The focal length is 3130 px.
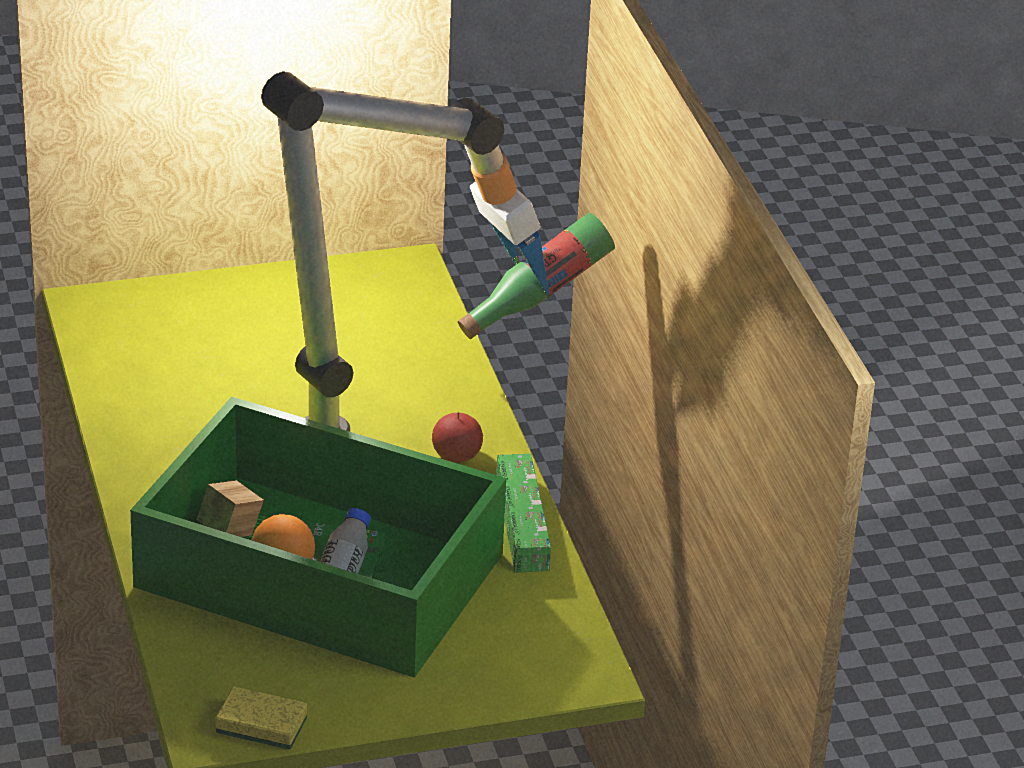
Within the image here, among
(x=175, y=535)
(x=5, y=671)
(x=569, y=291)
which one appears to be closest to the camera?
(x=175, y=535)

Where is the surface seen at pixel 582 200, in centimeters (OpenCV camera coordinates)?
(10.2, -26.4, 451.4)

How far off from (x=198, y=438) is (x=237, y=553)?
0.215m

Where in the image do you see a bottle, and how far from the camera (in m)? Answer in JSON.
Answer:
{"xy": [558, 268], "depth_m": 4.152}

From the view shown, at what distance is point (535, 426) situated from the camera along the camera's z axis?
18.271 ft

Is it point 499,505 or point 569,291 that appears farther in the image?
point 569,291

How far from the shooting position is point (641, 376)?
14.211ft

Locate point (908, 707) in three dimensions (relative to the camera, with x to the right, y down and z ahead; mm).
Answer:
(632, 516, 4997)

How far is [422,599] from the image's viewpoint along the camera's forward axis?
3668 mm

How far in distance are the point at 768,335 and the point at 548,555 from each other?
15.39 inches

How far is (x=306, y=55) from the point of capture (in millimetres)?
4248

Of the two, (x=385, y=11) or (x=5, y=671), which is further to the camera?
(x=5, y=671)

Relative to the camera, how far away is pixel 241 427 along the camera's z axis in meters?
3.965

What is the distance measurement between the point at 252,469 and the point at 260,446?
42 mm

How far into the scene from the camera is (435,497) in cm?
389.3

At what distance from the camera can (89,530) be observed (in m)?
4.617

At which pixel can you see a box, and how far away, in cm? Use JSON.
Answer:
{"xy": [524, 514], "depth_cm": 392.0}

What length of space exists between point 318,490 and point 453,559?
0.985 feet

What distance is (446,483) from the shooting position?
12.708ft
